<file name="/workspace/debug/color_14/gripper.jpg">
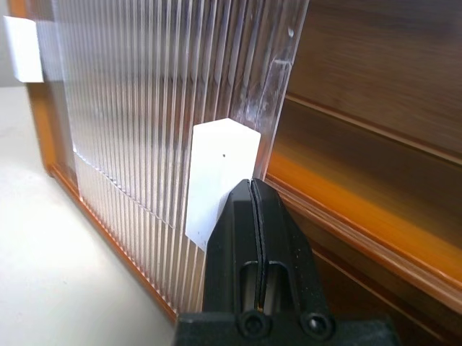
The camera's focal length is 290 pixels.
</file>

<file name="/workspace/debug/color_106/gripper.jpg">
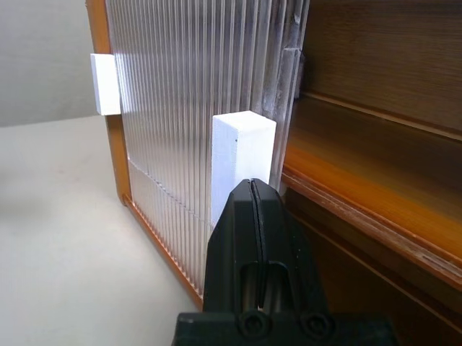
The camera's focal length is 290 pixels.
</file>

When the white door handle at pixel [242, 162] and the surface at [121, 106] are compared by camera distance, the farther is the surface at [121, 106].
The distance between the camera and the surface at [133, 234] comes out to 31.3cm.
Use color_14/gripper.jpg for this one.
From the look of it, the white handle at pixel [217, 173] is 9.7cm from the camera.
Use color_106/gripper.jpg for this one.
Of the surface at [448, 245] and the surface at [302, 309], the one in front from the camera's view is the surface at [302, 309].
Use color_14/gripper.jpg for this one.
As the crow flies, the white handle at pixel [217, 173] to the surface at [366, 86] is 7.6cm.
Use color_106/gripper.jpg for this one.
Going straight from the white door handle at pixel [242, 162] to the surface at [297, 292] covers 5.1cm.
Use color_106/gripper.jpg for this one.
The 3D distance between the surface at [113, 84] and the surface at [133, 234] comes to 15.8cm.
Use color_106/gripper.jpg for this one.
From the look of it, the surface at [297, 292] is 6.4cm from the camera.
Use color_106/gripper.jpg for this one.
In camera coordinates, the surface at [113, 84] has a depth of 24.3cm.
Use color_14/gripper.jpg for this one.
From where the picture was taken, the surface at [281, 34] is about 9.0cm away.
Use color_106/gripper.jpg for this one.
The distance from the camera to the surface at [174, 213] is 21.2cm.
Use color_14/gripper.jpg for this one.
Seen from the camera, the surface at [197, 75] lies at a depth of 11.5cm.
